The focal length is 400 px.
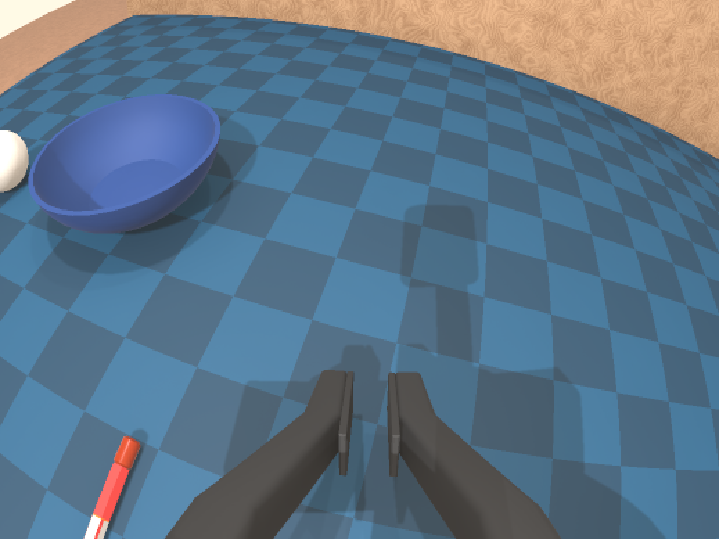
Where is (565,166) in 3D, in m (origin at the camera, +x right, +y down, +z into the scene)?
(0.167, -0.082, 0.291)

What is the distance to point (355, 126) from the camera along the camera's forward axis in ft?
0.931

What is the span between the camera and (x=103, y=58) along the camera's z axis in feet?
1.142

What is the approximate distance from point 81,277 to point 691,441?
330mm

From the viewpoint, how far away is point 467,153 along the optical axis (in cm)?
28.0

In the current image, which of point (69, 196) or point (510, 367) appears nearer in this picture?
point (510, 367)

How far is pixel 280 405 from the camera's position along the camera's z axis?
151mm

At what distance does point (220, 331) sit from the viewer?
0.168 meters

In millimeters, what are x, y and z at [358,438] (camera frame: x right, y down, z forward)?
(-1, 65, 146)

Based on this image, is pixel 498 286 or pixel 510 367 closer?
pixel 510 367

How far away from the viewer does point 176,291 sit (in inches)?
6.99

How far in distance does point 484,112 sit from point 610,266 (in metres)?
0.180

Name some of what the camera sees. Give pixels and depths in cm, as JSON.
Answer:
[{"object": "pencil", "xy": [104, 510], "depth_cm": 10.6}, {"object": "bowl", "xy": [126, 162], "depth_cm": 22.6}, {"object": "ball", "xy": [0, 161], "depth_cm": 18.1}]

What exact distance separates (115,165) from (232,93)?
0.123 metres

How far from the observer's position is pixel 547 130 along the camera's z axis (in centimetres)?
32.7

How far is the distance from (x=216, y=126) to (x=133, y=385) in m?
0.139

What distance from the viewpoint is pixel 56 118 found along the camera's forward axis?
26.6cm
